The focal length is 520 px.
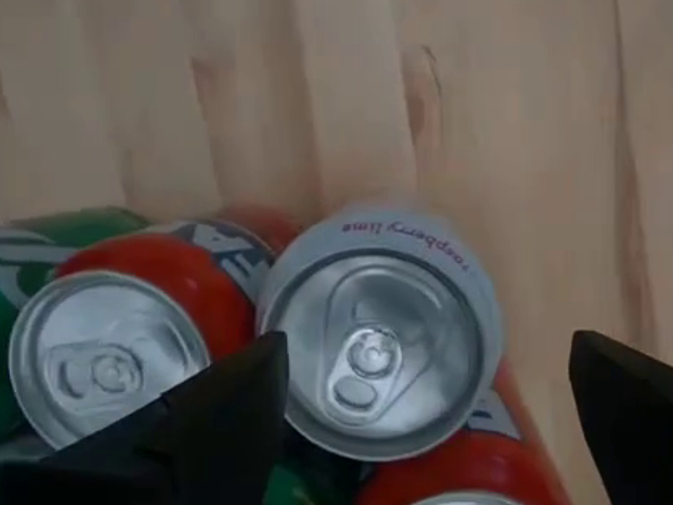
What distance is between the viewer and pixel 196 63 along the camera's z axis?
0.789 feet

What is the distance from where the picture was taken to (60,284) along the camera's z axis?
0.13m

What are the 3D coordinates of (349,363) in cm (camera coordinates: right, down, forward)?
(0.3, 2.7, 12.7)

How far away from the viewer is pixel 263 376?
0.289 ft

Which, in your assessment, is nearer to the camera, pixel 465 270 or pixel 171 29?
pixel 465 270

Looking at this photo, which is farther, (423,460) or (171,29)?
(171,29)

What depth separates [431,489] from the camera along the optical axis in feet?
0.44

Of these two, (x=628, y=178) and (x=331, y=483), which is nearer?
(x=331, y=483)

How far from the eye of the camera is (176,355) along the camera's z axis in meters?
0.13

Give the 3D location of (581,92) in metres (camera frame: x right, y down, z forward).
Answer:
(0.105, -0.068, 0.218)

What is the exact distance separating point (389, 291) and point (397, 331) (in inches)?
0.40

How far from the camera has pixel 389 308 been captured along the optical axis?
125mm

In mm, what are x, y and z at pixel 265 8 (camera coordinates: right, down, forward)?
(-31, -106, 232)

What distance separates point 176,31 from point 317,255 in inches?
6.52

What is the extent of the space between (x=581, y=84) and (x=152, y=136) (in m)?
0.19

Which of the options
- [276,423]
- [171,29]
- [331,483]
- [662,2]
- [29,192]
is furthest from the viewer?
[29,192]

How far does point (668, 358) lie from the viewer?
0.763 feet

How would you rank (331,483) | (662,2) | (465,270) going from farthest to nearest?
(662,2) > (331,483) > (465,270)

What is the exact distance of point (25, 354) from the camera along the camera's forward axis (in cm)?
13.6

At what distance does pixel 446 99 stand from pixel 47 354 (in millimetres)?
178

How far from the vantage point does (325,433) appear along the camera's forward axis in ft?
0.44

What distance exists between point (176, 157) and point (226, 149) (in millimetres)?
25

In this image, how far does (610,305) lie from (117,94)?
24.8 centimetres
